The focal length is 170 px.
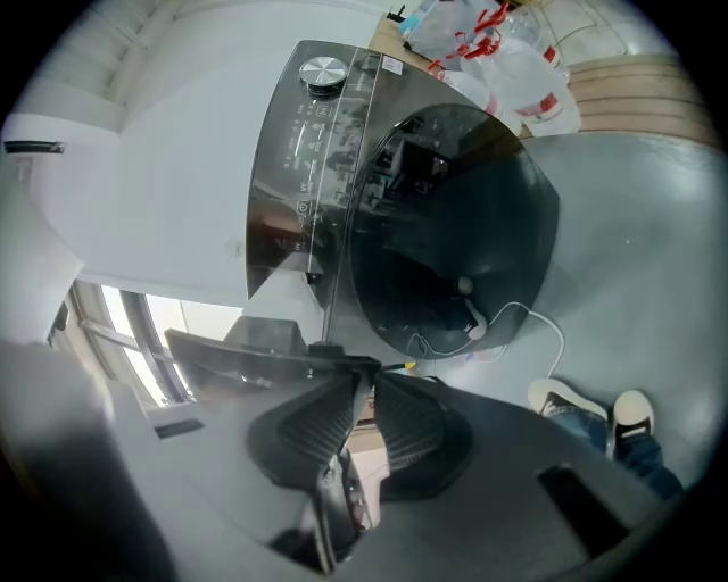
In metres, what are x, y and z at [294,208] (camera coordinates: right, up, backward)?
(-0.092, 0.106, -0.205)

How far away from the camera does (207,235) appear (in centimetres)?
76.5

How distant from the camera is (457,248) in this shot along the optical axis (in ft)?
1.77

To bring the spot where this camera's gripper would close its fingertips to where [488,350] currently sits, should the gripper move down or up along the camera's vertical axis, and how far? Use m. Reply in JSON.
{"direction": "down", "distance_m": 0.216}

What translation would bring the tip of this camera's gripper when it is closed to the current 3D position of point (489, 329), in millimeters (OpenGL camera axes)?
(390, -70, -342)

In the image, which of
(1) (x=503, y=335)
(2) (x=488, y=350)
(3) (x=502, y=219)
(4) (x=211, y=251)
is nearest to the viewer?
(3) (x=502, y=219)

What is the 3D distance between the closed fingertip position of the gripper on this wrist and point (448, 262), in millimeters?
586

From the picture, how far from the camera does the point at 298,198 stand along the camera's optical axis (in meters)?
0.20

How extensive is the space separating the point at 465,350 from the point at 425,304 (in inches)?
8.32

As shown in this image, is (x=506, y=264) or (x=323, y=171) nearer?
(x=323, y=171)

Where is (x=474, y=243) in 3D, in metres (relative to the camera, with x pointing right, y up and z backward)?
(0.355, 0.144, -0.486)

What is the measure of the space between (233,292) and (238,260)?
21.3 centimetres

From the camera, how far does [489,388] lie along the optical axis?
0.59 m

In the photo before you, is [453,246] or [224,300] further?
[224,300]

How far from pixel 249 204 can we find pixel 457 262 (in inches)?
23.22

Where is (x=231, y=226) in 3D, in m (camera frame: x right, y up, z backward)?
(-0.739, 0.346, -0.791)

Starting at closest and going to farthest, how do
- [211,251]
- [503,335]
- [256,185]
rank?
1. [256,185]
2. [503,335]
3. [211,251]

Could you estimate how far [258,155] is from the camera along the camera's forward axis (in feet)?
0.55

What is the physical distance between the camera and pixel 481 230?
0.46 meters

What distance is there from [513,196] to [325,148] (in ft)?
1.77

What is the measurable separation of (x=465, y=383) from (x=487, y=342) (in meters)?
0.40

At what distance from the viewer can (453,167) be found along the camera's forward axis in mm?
518

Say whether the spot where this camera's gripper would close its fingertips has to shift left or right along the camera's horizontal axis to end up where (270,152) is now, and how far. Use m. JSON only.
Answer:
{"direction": "left", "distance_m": 0.112}

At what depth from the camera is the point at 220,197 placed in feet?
2.33

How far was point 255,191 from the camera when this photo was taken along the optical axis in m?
0.18

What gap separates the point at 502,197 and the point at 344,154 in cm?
50.4

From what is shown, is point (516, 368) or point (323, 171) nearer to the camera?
point (323, 171)
